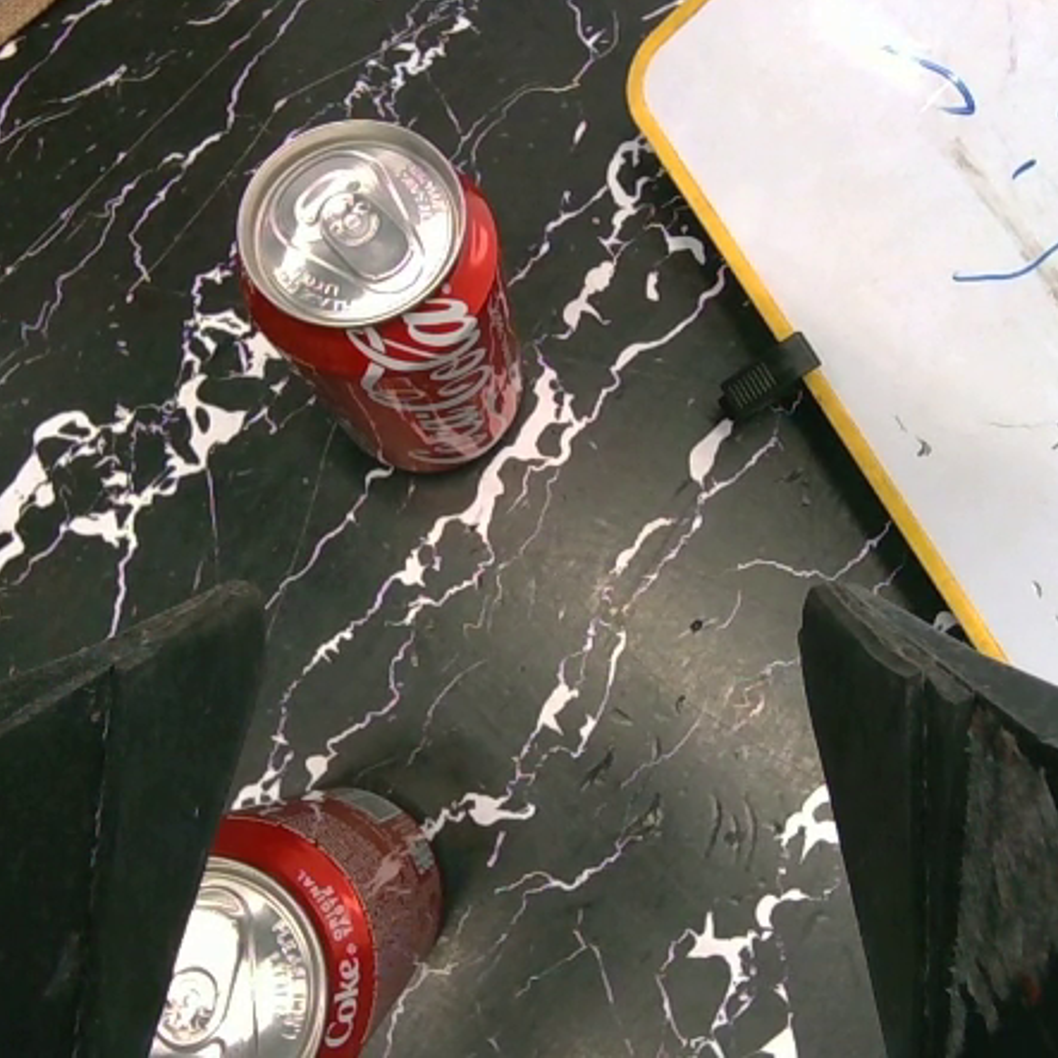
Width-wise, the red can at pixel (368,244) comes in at 6.0 centimeters.
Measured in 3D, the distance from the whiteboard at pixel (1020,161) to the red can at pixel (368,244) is 18.6 centimeters.
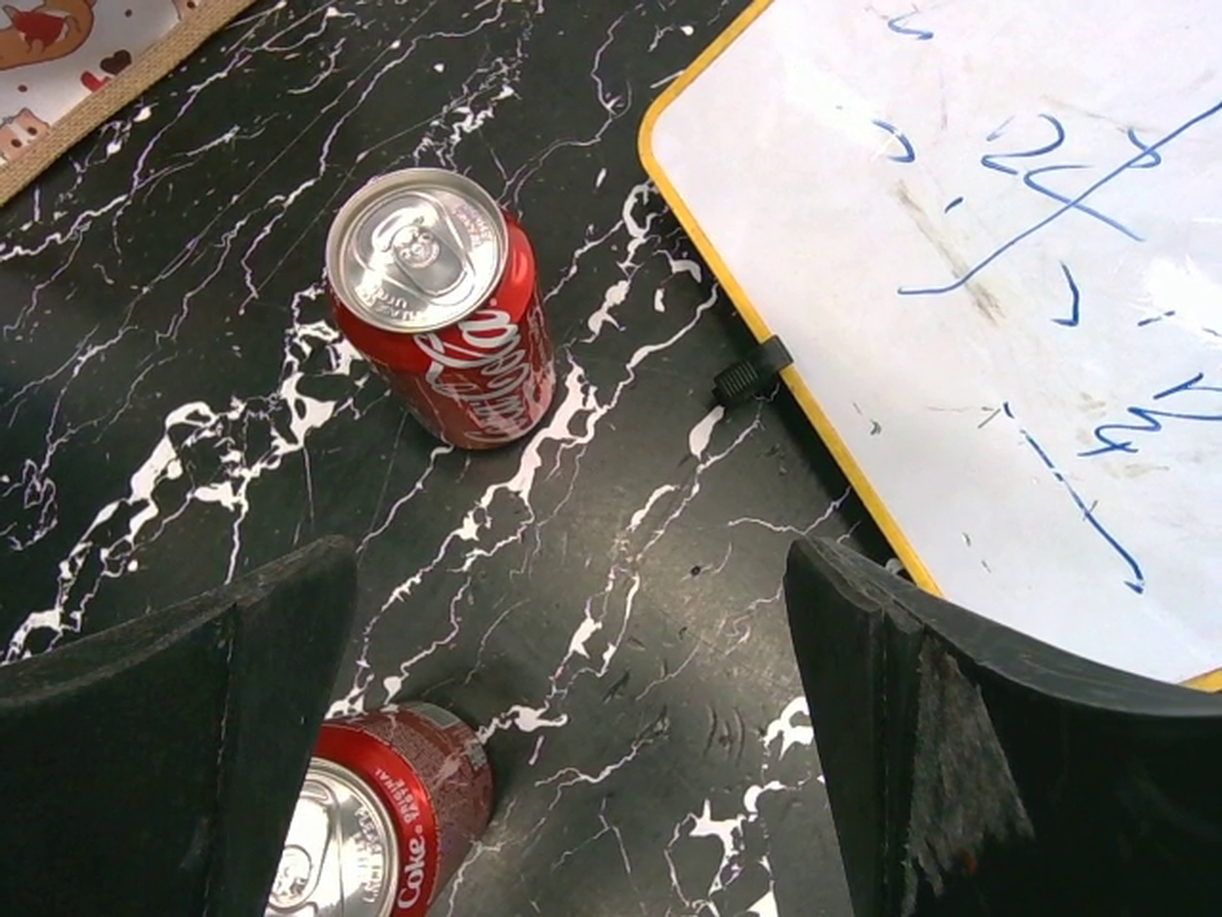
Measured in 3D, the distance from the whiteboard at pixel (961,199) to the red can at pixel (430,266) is 18.8 centimeters.
